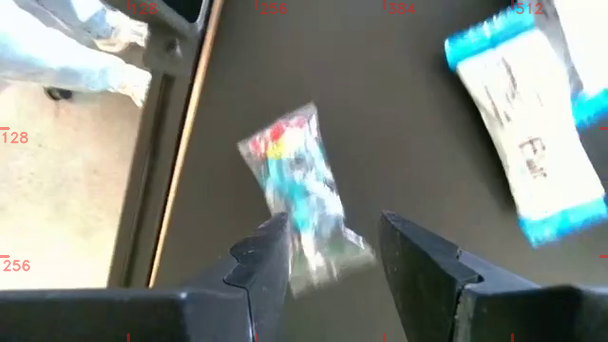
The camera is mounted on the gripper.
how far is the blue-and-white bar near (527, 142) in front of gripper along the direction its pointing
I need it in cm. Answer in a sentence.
The approach depth from the fingertips to the blue-and-white bar near (527, 142) is about 2.7 centimeters.
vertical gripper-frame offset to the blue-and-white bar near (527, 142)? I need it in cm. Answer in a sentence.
Looking through the wrist camera, the vertical separation between the gripper's forward line and the blue-and-white bar near (527, 142) is 2.2 centimeters up.
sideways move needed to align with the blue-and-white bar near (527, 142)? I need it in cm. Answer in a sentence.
The TCP must translate sideways to align with the blue-and-white bar near (527, 142), by 7.9 centimeters to the right.
